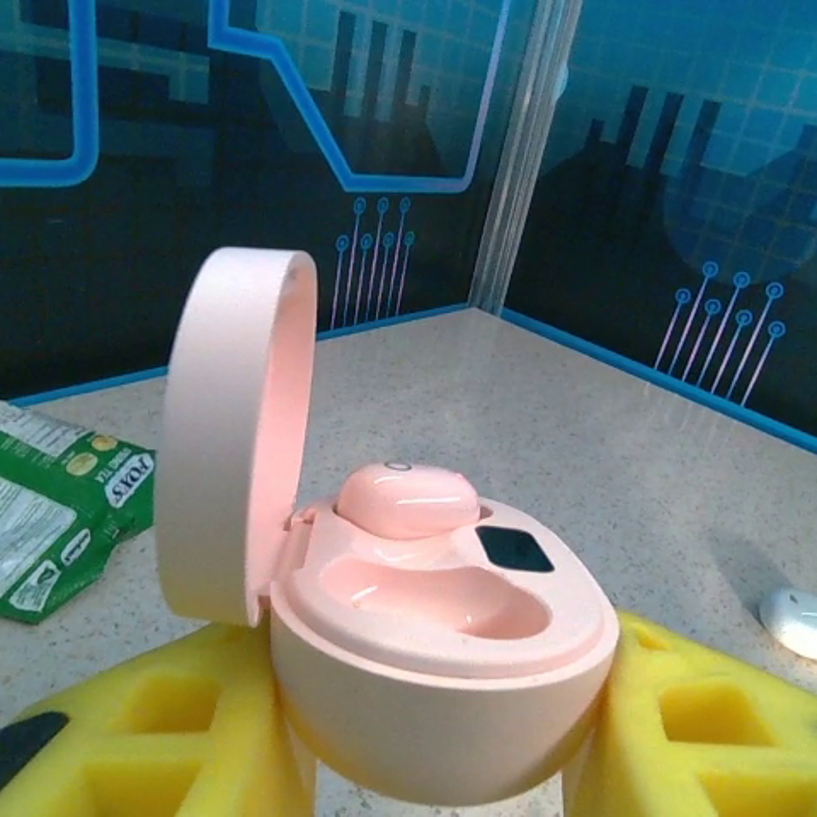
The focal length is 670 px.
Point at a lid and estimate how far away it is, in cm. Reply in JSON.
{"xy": [237, 399], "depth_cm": 6.1}
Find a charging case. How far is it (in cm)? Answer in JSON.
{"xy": [441, 662], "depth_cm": 5.9}
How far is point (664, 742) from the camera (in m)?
0.058
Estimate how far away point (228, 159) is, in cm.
55.2
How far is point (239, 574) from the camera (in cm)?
6.5
